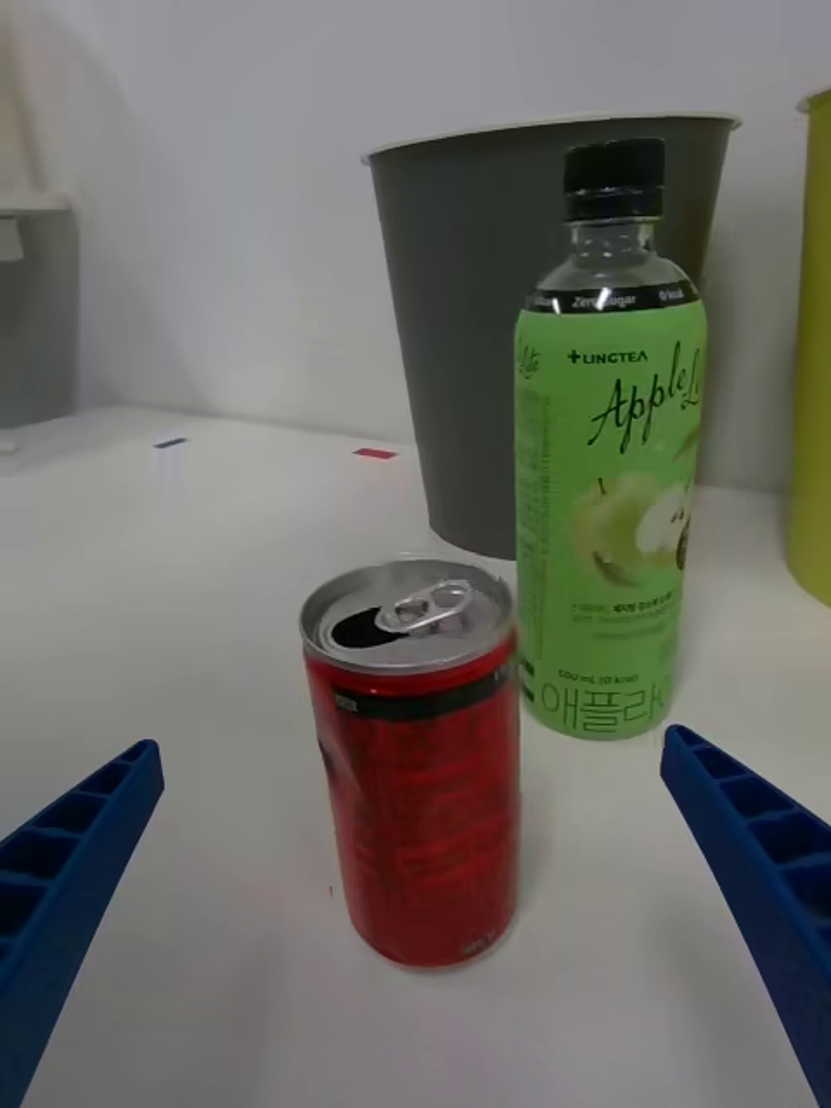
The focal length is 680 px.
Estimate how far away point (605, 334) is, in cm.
20.2
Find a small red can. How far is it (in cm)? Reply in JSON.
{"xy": [416, 773], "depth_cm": 15.4}
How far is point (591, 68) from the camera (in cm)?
44.5
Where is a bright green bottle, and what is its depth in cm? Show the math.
Pixel: (608, 468)
Edge pixels: (611, 141), (611, 740)
Size in pixels = 740 − 141 = 599 px
True size ≈ 20.6 cm
Depth = focal length × true size ÷ size in pixels = 680 × 20.6 ÷ 599 = 23.4 cm
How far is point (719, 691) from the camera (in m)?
0.291
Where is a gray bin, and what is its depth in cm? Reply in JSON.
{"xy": [502, 314], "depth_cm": 34.4}
